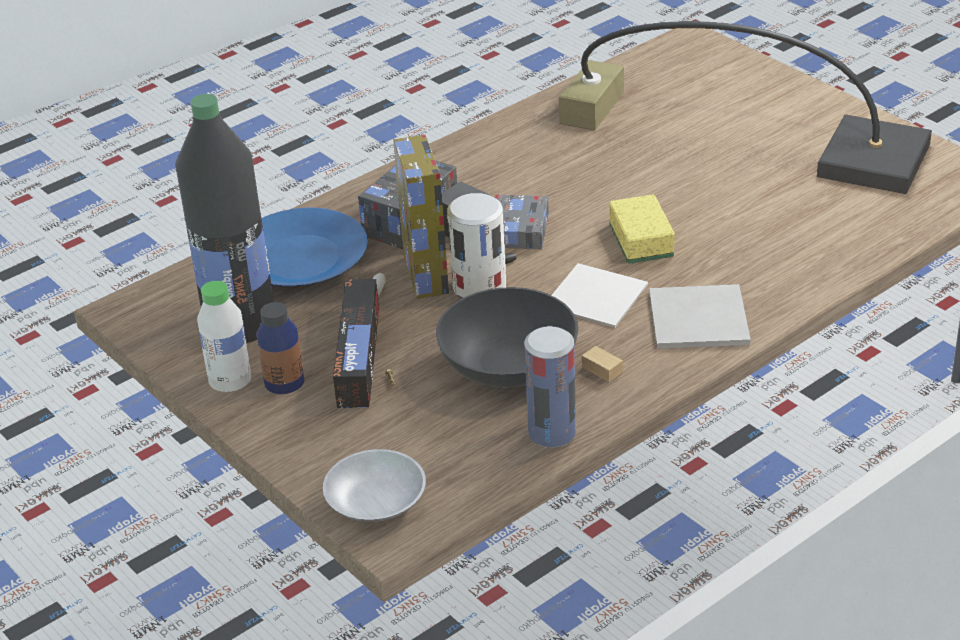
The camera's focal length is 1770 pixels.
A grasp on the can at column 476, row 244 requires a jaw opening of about 0.2 feet.
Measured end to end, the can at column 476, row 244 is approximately 0.4 feet.
